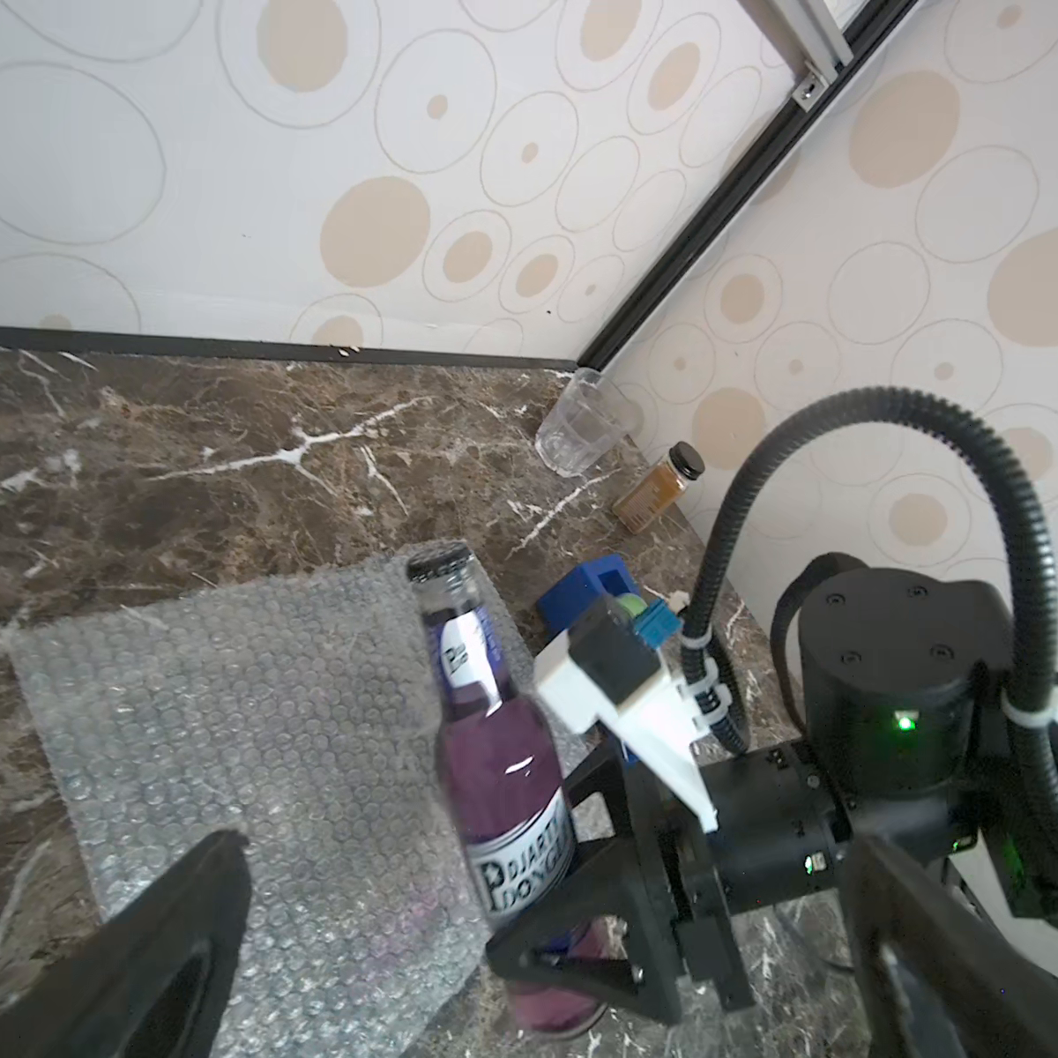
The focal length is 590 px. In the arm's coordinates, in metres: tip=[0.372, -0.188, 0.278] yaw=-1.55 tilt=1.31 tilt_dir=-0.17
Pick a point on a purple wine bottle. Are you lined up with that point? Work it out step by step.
Purple wine bottle: pixel (500, 760)
Spot straight below the gripper: (185, 1050)
Offset right in the picture: about 0.053 m
Offset up in the picture: about 0.071 m
Picture right, in the arm's axes = (cos(yaw), sin(yaw)) = (cos(-1.55), sin(-1.55)) = (0.021, -1.000)
Picture up, in the arm's axes = (-sin(yaw), cos(yaw)) = (1.000, 0.021)
Move = offset right * picture right + offset up * picture up = 0.053 * (0.021, -1.000) + 0.071 * (1.000, 0.021) = (0.072, -0.052) m
New position = tip + move = (0.372, -0.188) + (0.072, -0.052) = (0.444, -0.240) m
Distance to move = sqrt(0.072^2 + (-0.052)^2) = 0.089 m
Lined up (within 0.02 m)? 0.089 >= 0.02, so no
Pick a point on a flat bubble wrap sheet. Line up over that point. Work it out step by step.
Flat bubble wrap sheet: pixel (253, 716)
Spot straight below the gripper: (185, 1050)
Offset right in the picture: about -0.019 m, after correcting for the viewing angle (in raw pixels, the point is right of the landing spot)
Offset up in the picture: about 0.138 m
Picture right, in the arm's axes = (cos(yaw), sin(yaw)) = (cos(-1.55), sin(-1.55)) = (0.021, -1.000)
Picture up, in the arm's axes = (-sin(yaw), cos(yaw)) = (1.000, 0.021)
Move = offset right * picture right + offset up * picture up = -0.019 * (0.021, -1.000) + 0.138 * (1.000, 0.021) = (0.138, 0.022) m
New position = tip + move = (0.372, -0.188) + (0.138, 0.022) = (0.510, -0.166) m
Distance to move = sqrt(0.138^2 + 0.022^2) = 0.140 m
Lined up before the move (within 0.02 m)? 0.140 >= 0.02, so no
